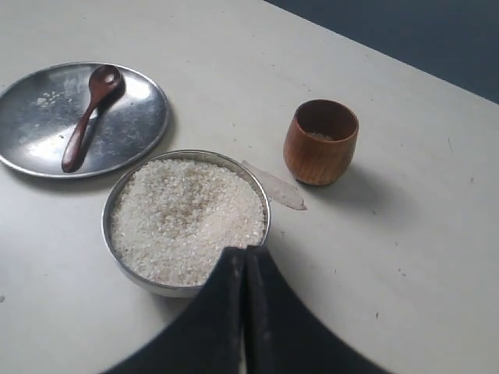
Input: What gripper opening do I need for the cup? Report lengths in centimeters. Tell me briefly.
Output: The span of the cup from edge to edge is 7.0 centimetres.
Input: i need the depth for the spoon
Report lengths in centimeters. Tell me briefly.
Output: The distance from the camera to the spoon is 50.8 centimetres.
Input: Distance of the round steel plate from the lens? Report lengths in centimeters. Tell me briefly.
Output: The distance between the lens and the round steel plate is 47.6 centimetres.
